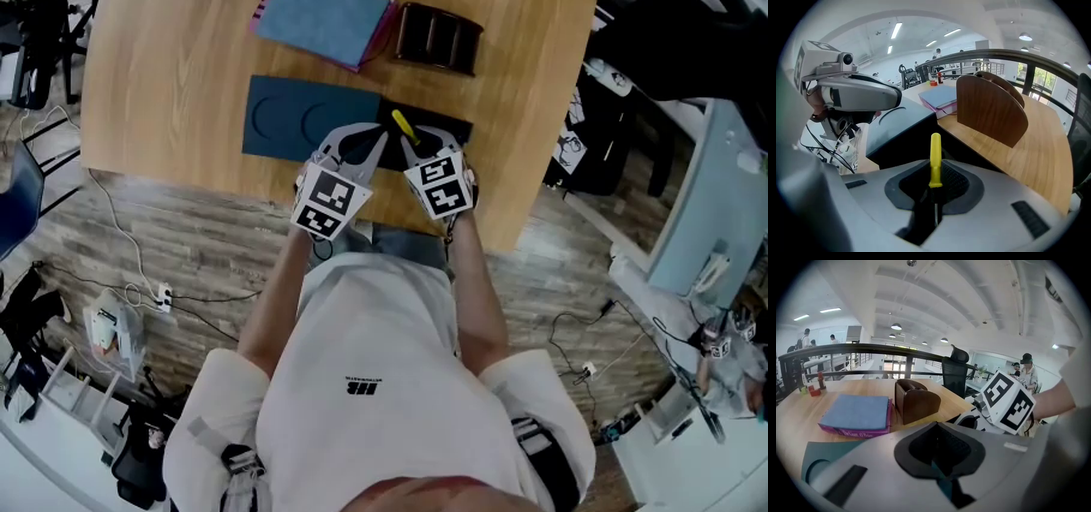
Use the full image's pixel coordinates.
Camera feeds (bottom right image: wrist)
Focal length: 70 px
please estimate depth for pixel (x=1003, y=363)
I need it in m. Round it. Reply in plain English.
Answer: About 3.6 m from the camera.
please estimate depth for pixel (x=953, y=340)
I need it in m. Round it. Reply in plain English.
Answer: About 4.9 m from the camera.
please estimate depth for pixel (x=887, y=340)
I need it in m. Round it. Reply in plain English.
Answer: About 5.2 m from the camera.
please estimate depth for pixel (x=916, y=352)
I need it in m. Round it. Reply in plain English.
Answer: About 0.7 m from the camera.
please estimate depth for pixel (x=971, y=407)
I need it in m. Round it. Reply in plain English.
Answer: About 0.4 m from the camera.
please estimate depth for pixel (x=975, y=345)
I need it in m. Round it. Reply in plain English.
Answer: About 3.9 m from the camera.
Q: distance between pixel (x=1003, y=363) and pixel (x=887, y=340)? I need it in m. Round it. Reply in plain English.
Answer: Close to 8.8 m.
